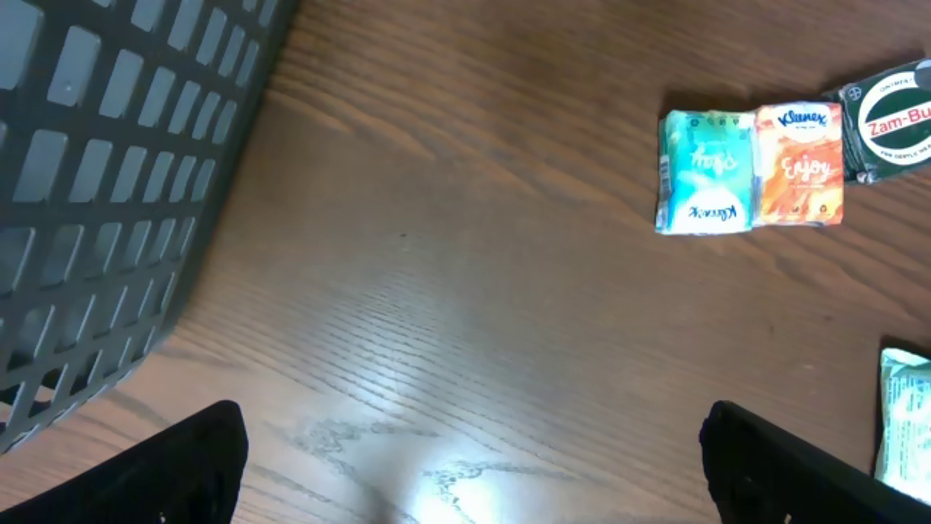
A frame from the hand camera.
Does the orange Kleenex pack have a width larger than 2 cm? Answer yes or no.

Yes

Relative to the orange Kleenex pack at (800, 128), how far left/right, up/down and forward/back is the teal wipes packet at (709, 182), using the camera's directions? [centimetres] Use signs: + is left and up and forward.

(5.4, -3.2, 0.3)

